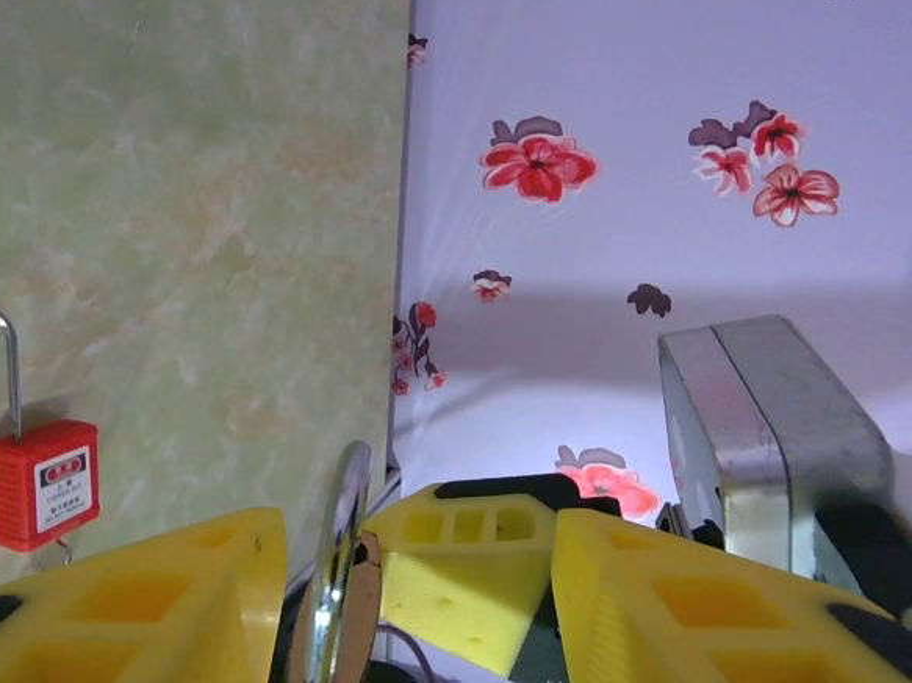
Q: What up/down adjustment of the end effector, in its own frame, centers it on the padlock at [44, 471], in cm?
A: Shift 11.3 cm down.
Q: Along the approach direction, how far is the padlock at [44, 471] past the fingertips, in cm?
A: I'd say 11.9 cm.
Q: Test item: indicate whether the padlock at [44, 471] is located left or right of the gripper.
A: Hmm, left.
